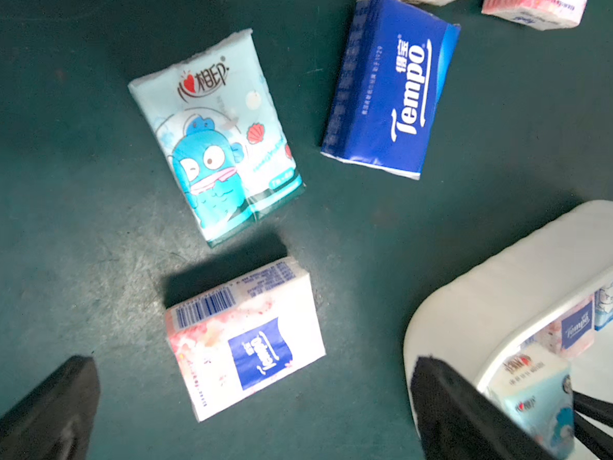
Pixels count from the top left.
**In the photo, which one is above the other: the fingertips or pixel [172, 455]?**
The fingertips

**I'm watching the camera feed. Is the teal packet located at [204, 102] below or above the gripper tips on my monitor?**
Above

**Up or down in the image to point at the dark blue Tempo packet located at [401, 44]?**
Up

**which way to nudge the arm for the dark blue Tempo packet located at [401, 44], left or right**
Right

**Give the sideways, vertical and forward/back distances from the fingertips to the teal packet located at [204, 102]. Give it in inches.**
Left by 0.8 inches, up by 2.1 inches, forward by 2.8 inches

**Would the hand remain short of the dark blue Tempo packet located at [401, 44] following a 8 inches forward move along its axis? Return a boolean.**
False

